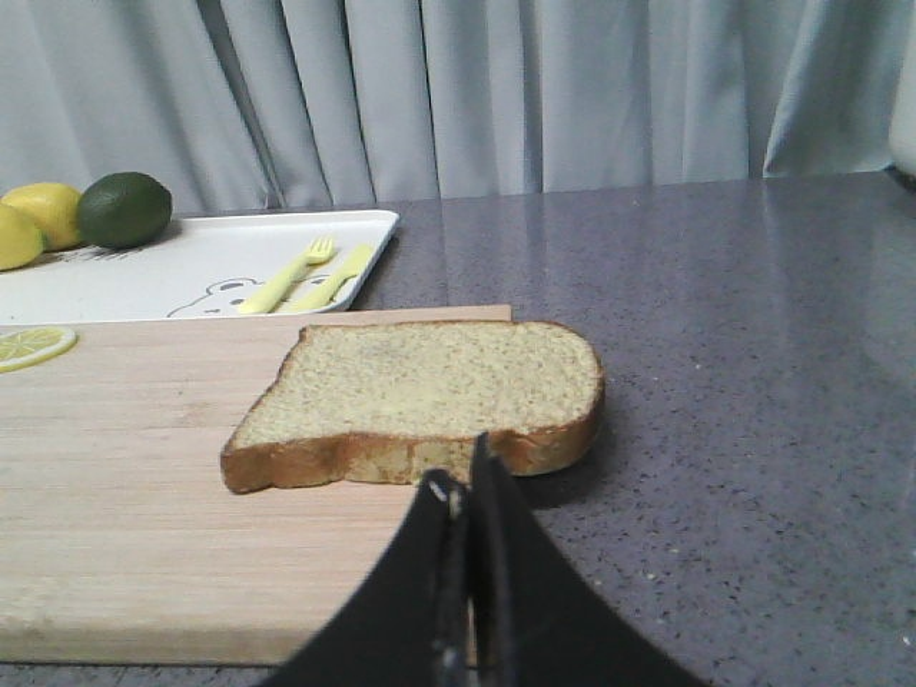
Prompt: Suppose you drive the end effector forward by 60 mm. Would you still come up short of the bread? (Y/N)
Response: Y

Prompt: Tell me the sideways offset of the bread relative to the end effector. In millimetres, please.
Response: 37 to the left

